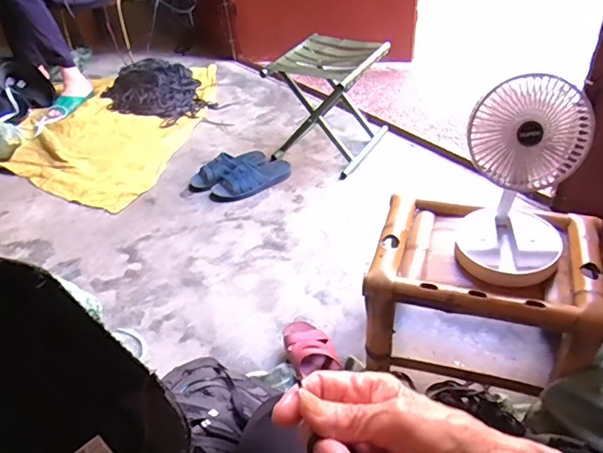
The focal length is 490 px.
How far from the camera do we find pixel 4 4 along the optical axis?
1.913 m

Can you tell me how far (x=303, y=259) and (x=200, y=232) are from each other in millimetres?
317

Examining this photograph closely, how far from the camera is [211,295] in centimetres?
116.3

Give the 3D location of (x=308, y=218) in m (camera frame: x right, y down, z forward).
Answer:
(0.019, -0.020, 1.330)

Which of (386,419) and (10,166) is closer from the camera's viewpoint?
(386,419)

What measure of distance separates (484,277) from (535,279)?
75 mm

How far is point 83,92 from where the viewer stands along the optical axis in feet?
6.739

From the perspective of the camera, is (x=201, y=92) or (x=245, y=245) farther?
(x=201, y=92)

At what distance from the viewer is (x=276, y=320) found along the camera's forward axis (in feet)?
3.545

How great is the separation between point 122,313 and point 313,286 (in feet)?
1.450

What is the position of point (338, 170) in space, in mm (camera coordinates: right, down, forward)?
(113, -168, 1490)

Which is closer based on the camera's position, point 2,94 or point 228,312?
point 228,312

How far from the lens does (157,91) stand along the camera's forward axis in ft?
6.245

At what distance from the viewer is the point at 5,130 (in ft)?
5.555

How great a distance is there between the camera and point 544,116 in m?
0.662

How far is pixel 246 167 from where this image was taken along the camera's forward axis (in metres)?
1.437

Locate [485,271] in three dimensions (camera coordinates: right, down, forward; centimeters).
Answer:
(29.1, 7.1, 77.8)

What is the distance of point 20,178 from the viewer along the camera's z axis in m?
1.608

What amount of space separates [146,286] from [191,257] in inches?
5.38

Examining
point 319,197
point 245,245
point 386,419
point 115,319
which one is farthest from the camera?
point 319,197

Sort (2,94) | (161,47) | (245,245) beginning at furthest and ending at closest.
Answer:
(161,47)
(2,94)
(245,245)

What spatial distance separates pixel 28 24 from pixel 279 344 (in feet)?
5.478

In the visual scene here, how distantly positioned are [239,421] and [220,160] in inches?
44.04
